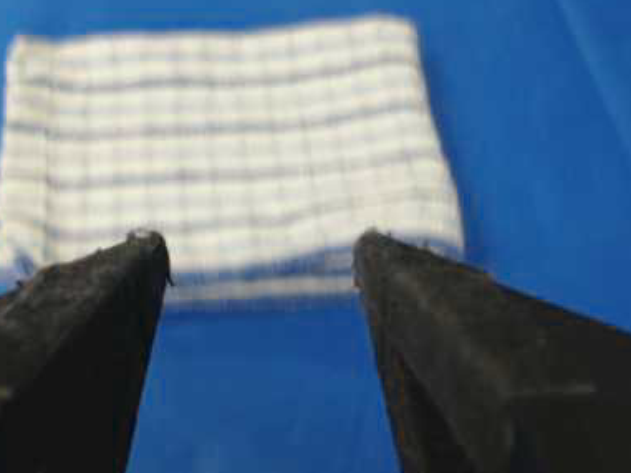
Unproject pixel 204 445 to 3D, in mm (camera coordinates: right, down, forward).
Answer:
(-37, 70, 361)

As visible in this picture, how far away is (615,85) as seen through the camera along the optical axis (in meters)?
0.479

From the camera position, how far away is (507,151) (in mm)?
452

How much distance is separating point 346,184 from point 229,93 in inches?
2.94

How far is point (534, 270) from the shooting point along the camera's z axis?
41.2cm

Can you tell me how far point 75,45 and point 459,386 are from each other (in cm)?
40.9

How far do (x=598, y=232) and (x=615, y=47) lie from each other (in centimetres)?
11.4

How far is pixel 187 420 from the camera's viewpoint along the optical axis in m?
0.367

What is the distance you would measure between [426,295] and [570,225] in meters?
0.321

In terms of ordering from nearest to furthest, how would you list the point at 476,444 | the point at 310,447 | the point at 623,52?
1. the point at 476,444
2. the point at 310,447
3. the point at 623,52

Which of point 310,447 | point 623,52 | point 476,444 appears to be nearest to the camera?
point 476,444

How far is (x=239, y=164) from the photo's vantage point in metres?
0.442

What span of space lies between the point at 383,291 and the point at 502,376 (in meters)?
0.047

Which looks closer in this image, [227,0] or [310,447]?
[310,447]

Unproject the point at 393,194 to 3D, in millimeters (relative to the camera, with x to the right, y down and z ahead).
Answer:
(31, -17, 430)

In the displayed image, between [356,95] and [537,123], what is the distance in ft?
0.255

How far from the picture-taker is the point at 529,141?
45.6cm

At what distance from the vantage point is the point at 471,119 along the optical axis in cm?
46.3

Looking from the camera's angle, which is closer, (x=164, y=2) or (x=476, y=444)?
(x=476, y=444)

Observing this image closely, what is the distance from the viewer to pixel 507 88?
47.6 centimetres

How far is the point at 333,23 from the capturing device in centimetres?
49.4

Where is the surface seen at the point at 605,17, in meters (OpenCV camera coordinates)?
(0.136, -0.103, 0.509)
